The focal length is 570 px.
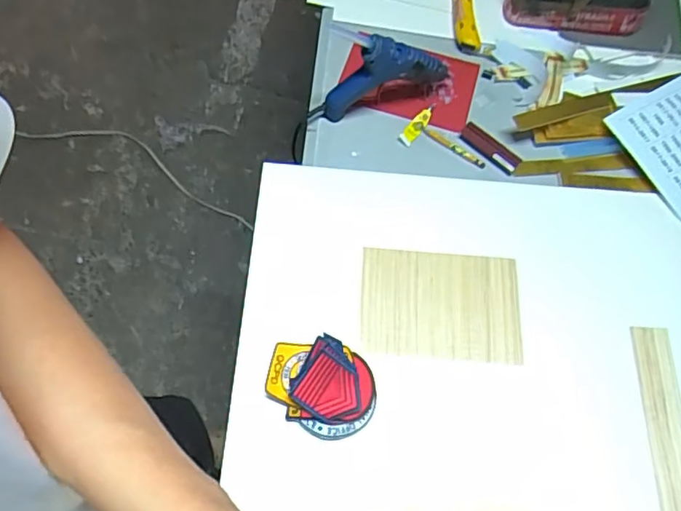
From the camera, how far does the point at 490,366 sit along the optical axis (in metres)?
0.669

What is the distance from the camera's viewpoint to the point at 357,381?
63.0 cm

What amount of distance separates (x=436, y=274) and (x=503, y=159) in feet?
0.673

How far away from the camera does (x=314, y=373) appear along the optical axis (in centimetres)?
61.7

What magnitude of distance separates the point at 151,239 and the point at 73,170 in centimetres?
31.9

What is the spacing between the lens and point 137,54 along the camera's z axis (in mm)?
1670

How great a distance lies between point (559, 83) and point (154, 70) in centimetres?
121.2

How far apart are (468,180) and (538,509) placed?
0.415 m

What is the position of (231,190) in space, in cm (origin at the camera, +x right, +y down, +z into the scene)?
(-30.1, -18.0, 156.6)

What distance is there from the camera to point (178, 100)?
1.676 metres

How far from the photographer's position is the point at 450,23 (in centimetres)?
90.1

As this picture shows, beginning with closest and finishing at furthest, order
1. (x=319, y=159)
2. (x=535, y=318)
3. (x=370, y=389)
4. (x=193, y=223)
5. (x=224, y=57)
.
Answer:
1. (x=370, y=389)
2. (x=535, y=318)
3. (x=319, y=159)
4. (x=193, y=223)
5. (x=224, y=57)

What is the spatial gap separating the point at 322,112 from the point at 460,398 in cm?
43.0

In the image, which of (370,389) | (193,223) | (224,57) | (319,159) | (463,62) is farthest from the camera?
(224,57)

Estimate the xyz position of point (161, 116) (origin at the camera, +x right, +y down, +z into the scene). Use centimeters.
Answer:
(-52.3, -40.8, 165.5)

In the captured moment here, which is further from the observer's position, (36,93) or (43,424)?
(36,93)

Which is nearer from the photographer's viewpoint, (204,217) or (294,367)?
(294,367)

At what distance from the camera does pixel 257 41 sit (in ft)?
5.750

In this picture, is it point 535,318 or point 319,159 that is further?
point 319,159

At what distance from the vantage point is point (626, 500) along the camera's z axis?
1.975 ft

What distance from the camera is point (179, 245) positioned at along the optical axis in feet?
4.876

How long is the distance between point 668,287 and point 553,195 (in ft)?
0.606

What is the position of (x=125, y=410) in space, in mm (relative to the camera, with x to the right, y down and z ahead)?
(-109, 79, 288)
